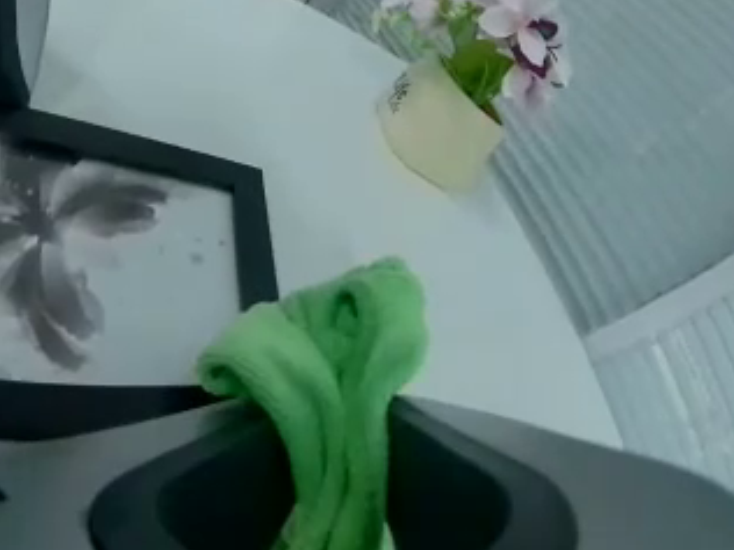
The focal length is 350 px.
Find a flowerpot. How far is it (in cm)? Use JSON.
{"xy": [433, 124], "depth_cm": 27.3}
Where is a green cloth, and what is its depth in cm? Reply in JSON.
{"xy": [324, 360], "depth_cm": 9.8}
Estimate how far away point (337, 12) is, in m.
0.85
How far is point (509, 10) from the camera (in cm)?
19.4
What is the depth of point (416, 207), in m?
0.26
